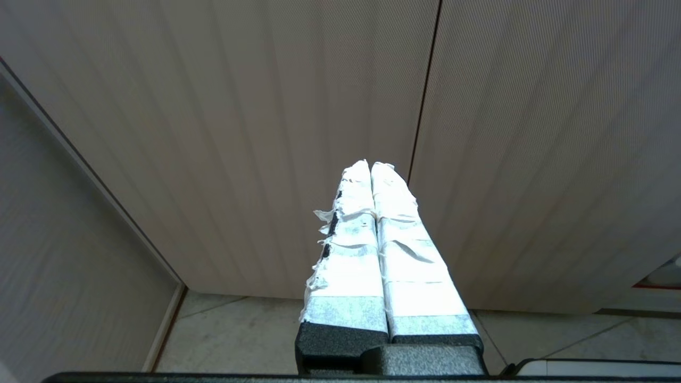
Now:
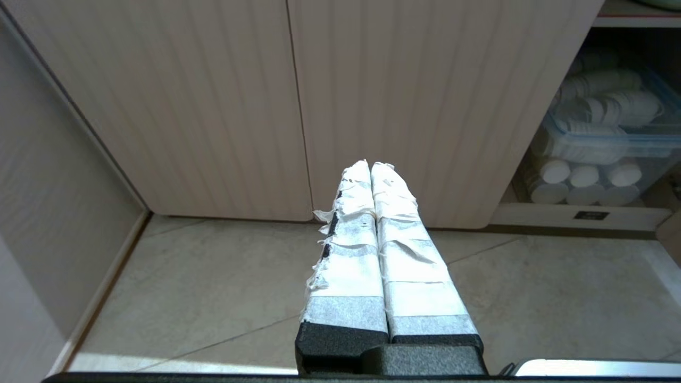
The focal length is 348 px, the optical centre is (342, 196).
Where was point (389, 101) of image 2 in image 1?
[527, 198]
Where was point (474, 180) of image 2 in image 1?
[600, 273]
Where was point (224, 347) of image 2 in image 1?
out of view
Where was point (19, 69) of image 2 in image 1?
[42, 157]
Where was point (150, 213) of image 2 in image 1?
[185, 287]
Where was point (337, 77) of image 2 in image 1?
[466, 173]
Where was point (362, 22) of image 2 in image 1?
[527, 114]
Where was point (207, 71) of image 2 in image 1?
[291, 162]
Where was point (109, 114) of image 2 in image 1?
[152, 202]
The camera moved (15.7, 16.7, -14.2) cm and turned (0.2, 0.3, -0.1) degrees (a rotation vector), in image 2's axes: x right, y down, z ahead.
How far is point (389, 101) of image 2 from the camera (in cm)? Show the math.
Match in image 1: (527, 198)
Lens distortion: small
Corrected for the turn = (527, 198) rotated by (-0.2, -0.3, 0.1) degrees = (525, 200)
Parallax in x = 525 - 389 = 136 px
Pixels from centre = 525 - 342 = 183 px
Depth = (focal length * move right - pixels from centre * move ahead) / parallax = (348 * 15.7 - 183 * (-14.2)) / 136 = (5463.6 - (-2598.6)) / 136 = 8062.2 / 136 = 59.3 cm
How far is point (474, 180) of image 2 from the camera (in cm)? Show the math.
Match in image 1: (600, 273)
Lens distortion: small
Corrected for the turn = (600, 273) rotated by (-0.2, -0.3, 0.1) degrees = (597, 274)
Parallax in x = 597 - 474 = 123 px
Pixels from centre = 597 - 342 = 255 px
Depth = (focal length * move right - pixels from centre * move ahead) / parallax = (348 * 15.7 - 255 * (-14.2)) / 123 = (5463.6 - (-3621)) / 123 = 9084.6 / 123 = 73.9 cm
